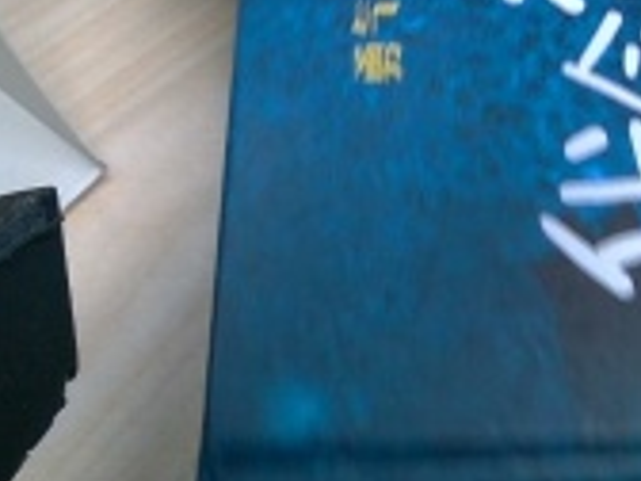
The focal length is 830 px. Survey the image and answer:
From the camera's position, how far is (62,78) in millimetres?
179

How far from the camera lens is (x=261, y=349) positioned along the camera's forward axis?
0.106 meters

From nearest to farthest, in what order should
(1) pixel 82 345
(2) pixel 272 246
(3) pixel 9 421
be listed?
(3) pixel 9 421
(2) pixel 272 246
(1) pixel 82 345

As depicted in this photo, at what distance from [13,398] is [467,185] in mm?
55

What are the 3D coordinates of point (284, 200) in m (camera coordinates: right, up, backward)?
(-0.004, 0.005, -0.102)

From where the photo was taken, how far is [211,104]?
176mm

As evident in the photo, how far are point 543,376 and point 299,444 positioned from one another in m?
0.030

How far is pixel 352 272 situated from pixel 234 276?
1.4cm

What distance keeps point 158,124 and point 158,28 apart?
0.026 meters

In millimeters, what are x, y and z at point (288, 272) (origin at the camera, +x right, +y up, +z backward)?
(-4, -4, -99)

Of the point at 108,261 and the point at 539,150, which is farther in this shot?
the point at 108,261

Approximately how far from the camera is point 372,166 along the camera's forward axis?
0.103m

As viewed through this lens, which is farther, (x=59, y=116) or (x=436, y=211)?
(x=59, y=116)

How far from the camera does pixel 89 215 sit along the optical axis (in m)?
0.165

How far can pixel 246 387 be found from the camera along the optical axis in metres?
0.104

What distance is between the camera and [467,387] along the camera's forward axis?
96mm

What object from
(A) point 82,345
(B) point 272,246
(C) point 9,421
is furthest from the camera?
(A) point 82,345

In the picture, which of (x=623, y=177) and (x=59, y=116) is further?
(x=59, y=116)

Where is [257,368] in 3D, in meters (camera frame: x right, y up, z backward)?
(-0.007, -0.015, -0.105)

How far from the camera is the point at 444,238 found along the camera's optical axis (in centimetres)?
9.9

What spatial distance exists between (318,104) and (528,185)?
0.096 ft

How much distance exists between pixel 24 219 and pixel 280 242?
30 millimetres

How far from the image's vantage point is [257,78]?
0.366 feet
